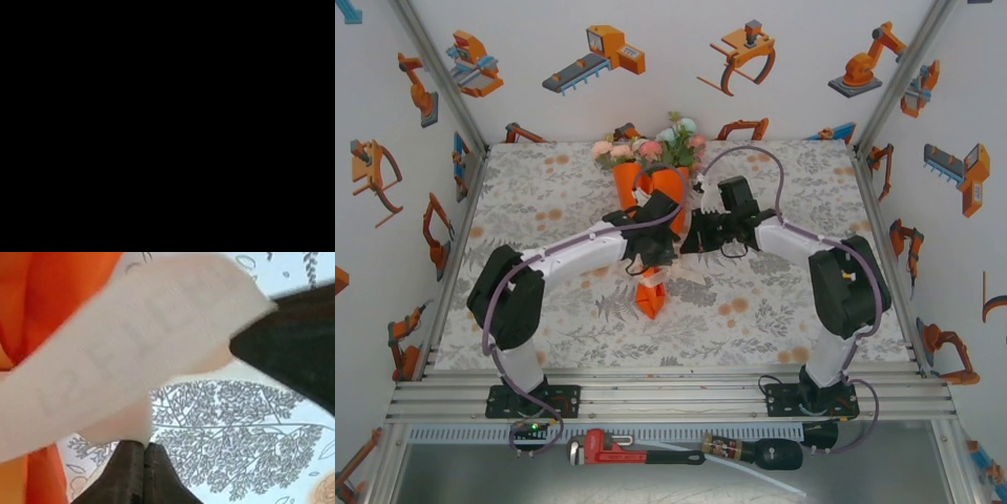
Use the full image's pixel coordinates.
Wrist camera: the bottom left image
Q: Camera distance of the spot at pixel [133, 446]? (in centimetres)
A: Around 13.5 cm.
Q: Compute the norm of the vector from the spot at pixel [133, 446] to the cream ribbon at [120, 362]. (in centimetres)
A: Around 2.9 cm.
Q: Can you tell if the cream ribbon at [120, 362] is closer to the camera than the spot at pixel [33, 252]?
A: Yes.
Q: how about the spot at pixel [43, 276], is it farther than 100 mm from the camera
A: Yes.
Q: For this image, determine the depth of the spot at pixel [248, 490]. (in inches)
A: Around 10.1 in.
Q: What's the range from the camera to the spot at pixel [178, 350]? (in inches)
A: Around 4.7 in.
